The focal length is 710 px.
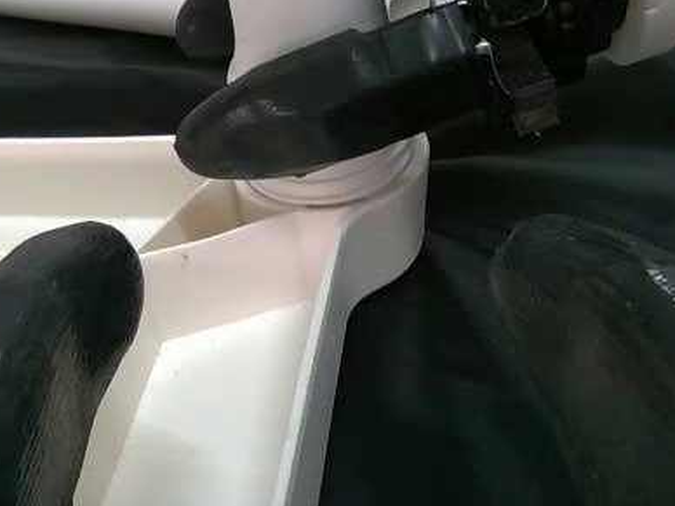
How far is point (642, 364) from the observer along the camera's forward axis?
0.240 feet

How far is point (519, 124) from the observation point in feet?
0.507

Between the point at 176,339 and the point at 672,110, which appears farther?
the point at 672,110

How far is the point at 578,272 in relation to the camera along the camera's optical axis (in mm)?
82

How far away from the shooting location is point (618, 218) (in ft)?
0.758

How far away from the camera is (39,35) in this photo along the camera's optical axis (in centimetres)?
34.9

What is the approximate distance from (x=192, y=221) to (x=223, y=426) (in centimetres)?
6.0

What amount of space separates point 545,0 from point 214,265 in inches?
3.98

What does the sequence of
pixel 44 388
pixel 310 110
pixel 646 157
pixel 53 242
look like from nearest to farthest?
pixel 44 388, pixel 53 242, pixel 310 110, pixel 646 157

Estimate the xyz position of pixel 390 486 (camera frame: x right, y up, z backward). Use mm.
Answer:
(12, -56, -175)

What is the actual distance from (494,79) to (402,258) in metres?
0.072

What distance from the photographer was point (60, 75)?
1.026 ft

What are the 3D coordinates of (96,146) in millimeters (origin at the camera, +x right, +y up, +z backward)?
(-76, 34, -217)

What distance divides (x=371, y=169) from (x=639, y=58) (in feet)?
0.215

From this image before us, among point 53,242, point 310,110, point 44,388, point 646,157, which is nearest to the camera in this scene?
point 44,388

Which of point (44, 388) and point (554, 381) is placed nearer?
point (44, 388)

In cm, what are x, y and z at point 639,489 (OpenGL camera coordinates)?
(3.0, -2.4, -7.6)

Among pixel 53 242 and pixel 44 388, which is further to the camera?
pixel 53 242

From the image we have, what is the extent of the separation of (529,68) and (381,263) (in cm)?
7.4

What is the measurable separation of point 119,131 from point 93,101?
0.022m

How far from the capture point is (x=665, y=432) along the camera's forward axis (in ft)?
0.234

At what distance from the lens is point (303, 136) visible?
0.154m

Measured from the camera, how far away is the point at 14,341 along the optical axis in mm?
64
